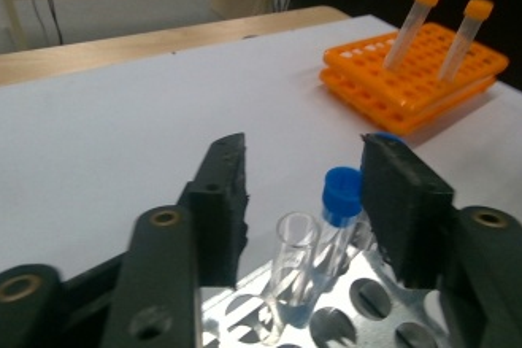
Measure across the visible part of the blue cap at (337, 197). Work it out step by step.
True size ~ 1.2 cm
Endpoints: (322, 197), (359, 197)
Apparent size = 359 - 322 = 37 px
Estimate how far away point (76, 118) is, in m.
0.307
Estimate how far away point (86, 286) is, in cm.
6.5
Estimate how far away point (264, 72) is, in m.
0.421
